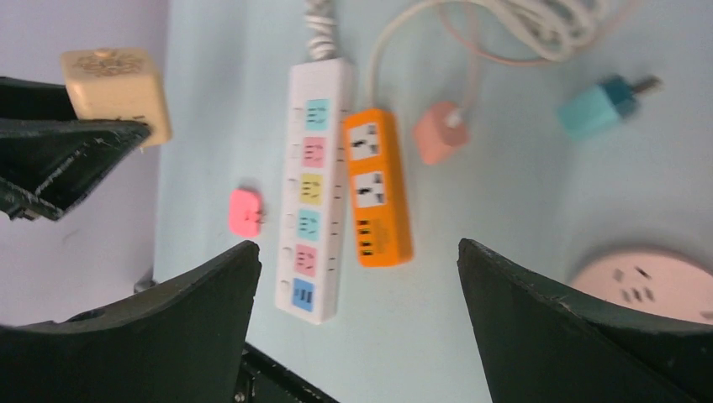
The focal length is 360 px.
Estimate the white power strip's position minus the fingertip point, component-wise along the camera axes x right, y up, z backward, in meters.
(-0.042, 0.154, -0.250)
